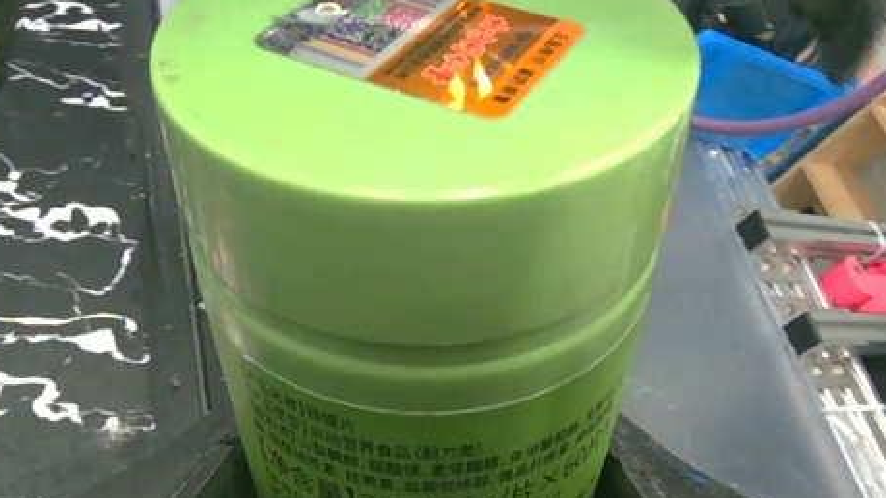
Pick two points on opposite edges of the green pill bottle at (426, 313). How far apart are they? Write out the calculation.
Physical size: about 4.2 cm
Edge pixels: (222, 360), (653, 262)
Apparent size = sqrt((653 - 222)^2 + (360 - 262)^2) = 442 px
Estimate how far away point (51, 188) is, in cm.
47.0
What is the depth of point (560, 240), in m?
0.06
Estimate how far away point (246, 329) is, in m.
0.08
